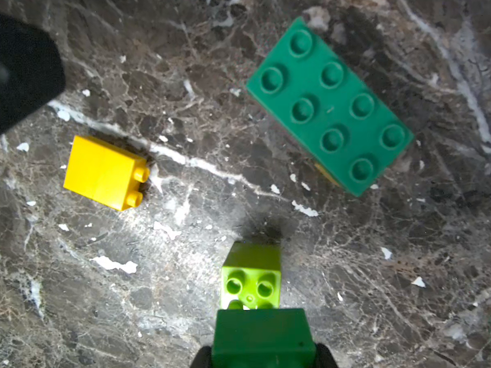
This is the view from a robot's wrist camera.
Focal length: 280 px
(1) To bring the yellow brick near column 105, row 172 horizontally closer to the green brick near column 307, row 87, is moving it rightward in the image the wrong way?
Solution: no
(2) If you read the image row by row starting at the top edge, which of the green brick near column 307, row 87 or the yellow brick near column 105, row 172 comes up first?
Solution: the green brick
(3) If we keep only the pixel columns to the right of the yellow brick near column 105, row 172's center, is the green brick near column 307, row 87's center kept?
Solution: yes
